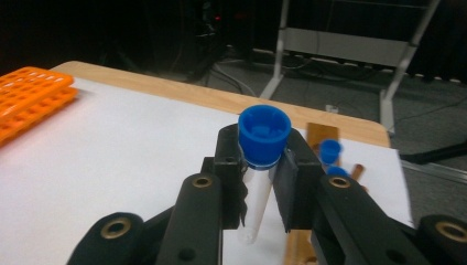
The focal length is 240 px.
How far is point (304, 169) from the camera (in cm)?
7.5
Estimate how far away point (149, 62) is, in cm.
159.3
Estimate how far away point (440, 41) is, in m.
1.654
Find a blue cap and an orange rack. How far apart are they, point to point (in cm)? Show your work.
Blue cap: at (264, 126), depth ~ 9.2 cm
Orange rack: at (36, 91), depth ~ 41.1 cm
Offset in the image plane ~ 35.8 cm
Depth offset = 41.1 - 9.2 = 31.9 cm
Distance = sqrt(offset in the image plane**2 + depth offset**2) = sqrt(35.8**2 + 31.9**2) = 48.0 cm
